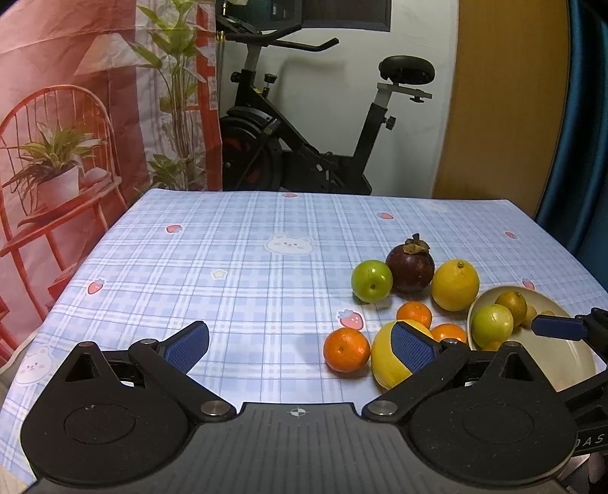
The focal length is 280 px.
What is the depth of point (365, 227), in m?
0.417
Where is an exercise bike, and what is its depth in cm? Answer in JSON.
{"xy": [254, 129], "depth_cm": 105.1}
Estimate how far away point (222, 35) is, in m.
0.832
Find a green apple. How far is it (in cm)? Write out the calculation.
Location: (372, 276)
Endpoints: (372, 259), (372, 303)
Apparent span = 303 - 259 = 44 px
Actual span ≈ 4.3 cm
Depth = focal length * actual span / apparent span = 280 * 4.3 / 44 = 27.4 cm
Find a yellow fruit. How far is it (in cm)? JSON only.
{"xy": [455, 287], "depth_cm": 24.8}
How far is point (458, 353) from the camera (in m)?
0.081
